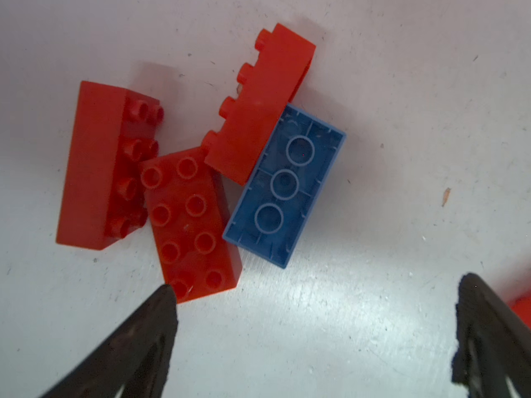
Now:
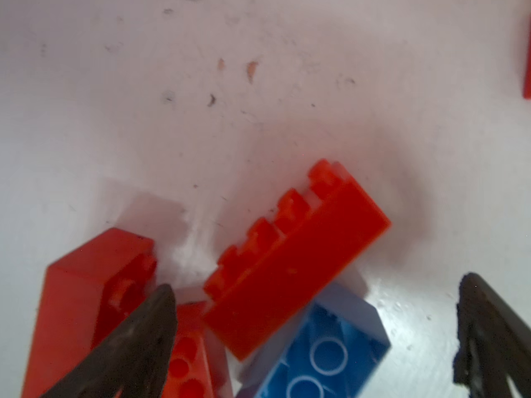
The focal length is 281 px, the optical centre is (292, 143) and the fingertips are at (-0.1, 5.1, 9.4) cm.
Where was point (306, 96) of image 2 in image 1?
out of view
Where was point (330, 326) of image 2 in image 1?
[298, 125]
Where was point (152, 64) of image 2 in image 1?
out of view
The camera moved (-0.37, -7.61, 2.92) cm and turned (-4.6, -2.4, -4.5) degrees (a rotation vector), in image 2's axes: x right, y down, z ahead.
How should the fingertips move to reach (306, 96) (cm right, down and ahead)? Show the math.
In image 1: out of view, so can't triangulate
Depth by eye: about 11.3 cm
Right of the camera = (x - centre x) * depth / focal length = (306 - 292) * 11.3 / 281 = 0.6 cm
Down from the camera = (y - centre y) * depth / focal length = (96 - 143) * 11.3 / 281 = -1.9 cm
Offset = (right, down, depth) - fingertips = (0.6, -1.9, 11.3) - (-0.1, 5.1, 9.4) = (0.7, -7.0, 1.9) cm
Between the fingers? no
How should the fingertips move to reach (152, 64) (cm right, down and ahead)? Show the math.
In image 1: out of view, so can't triangulate
Depth by eye: about 11.3 cm
Right of the camera: about -5.6 cm
Down from the camera: about -3.0 cm
Offset = (right, down, depth) - fingertips = (-5.6, -3.0, 11.3) - (-0.1, 5.1, 9.4) = (-5.5, -8.1, 1.9) cm
Between the fingers? no
